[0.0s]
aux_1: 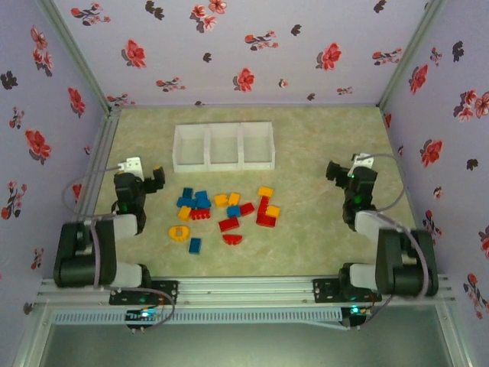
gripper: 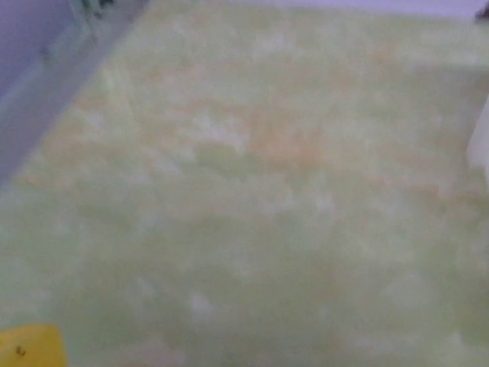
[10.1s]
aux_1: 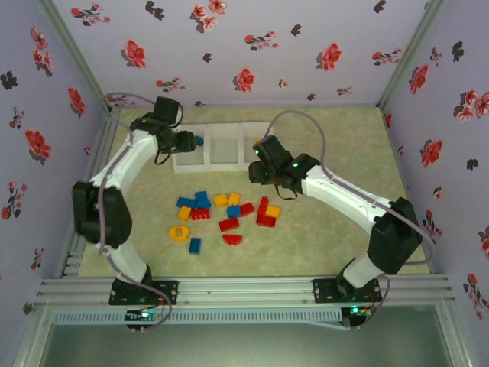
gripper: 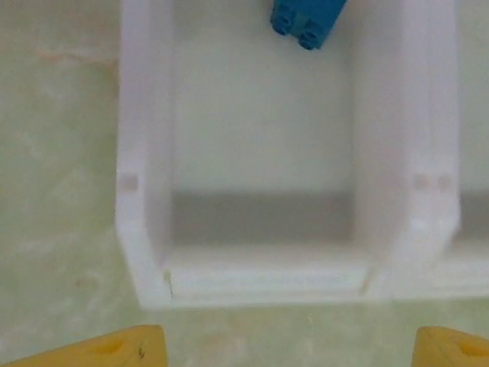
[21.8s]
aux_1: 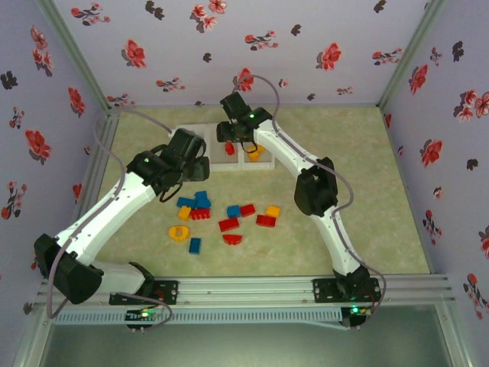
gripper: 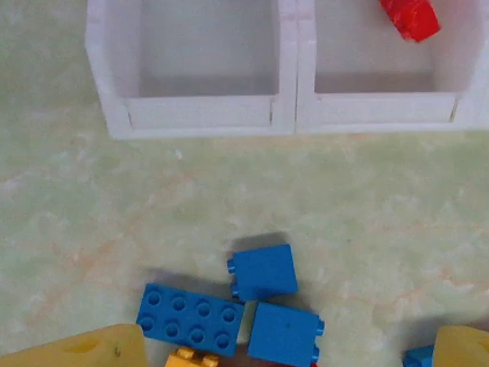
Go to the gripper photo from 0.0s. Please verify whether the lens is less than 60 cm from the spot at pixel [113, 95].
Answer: Yes
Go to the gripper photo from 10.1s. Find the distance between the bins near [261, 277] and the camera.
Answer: 20.7 cm
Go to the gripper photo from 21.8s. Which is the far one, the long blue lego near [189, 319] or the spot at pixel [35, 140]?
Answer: The spot at pixel [35, 140]
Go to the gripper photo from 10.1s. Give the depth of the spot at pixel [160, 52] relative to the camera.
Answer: 20.3 cm
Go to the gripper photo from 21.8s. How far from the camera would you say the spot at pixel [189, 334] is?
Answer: 28.6 cm
